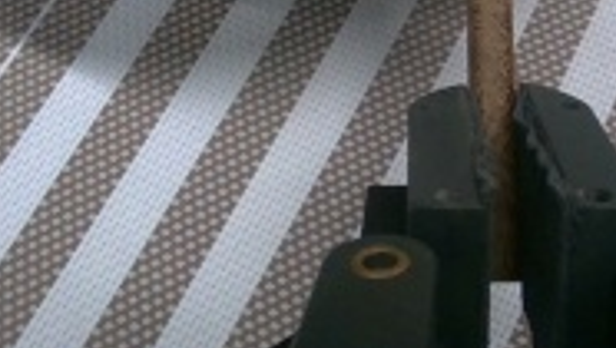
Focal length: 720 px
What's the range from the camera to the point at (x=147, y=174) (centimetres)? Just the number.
14.7
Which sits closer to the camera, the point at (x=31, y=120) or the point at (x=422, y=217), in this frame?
point at (x=422, y=217)
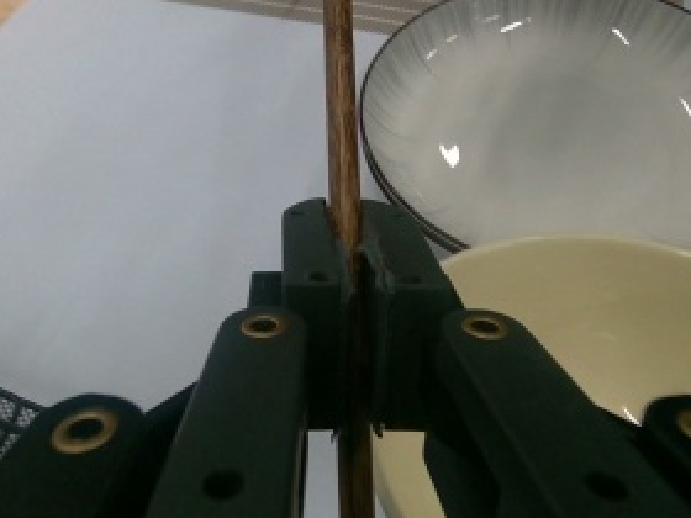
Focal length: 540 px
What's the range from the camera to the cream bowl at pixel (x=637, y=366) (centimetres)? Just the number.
18.1
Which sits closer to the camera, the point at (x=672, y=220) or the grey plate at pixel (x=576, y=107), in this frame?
point at (x=672, y=220)
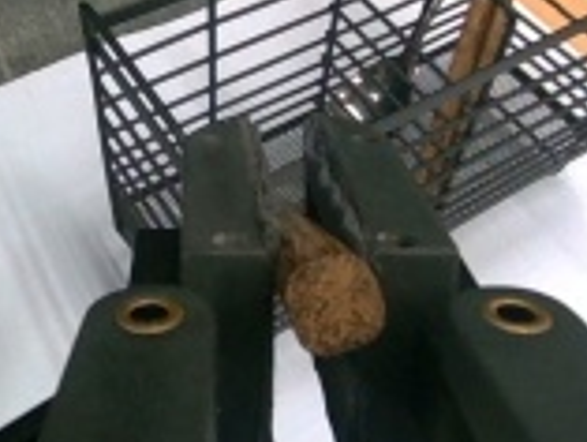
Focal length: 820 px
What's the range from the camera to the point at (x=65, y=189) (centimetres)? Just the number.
36.3
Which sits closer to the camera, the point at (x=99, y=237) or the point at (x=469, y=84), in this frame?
point at (x=469, y=84)
